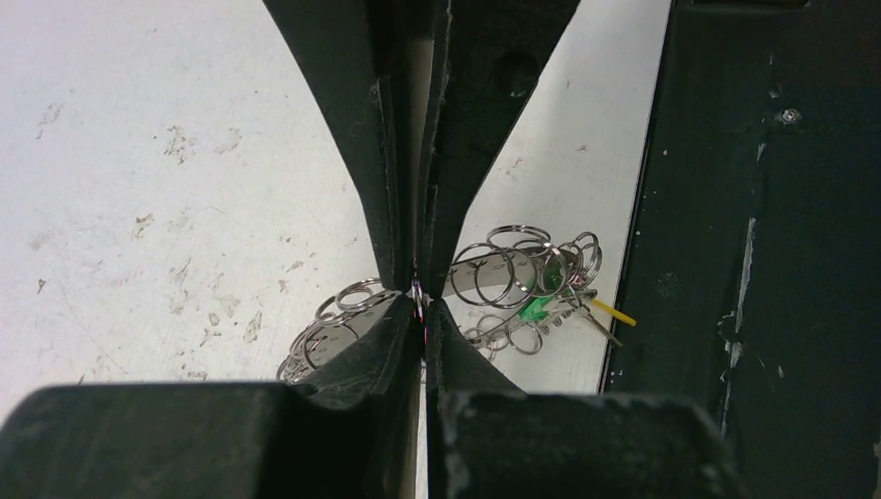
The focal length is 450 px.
How far from the tips of my gripper is the tiny silver keys @ (566, 312) (mm)? Roughly is fine. Write numbers in words. Answer: One hundred fifty millimetres
Is the yellow tag @ (613, 312) less than 400 millimetres away from the gripper tips or not? Answer: Yes
Camera-to-black base plate @ (769, 260) range (mm)? Roughly is fine. Write numbers in words. Answer: Two hundred fifty-nine millimetres
teleop check: sideways distance from claw to the black base plate @ (769, 260) (mm)? Roughly is fine. Write numbers in words. Answer: One hundred ninety-seven millimetres to the right
